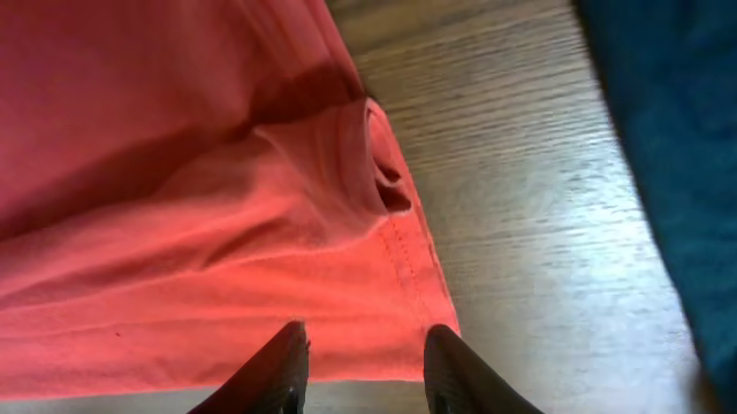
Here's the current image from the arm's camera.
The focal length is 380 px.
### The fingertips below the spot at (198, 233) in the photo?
Yes

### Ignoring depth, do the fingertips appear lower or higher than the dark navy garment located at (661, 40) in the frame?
Lower

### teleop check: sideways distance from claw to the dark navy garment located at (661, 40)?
Right by 0.074 meters

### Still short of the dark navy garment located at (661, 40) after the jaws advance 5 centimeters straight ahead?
No

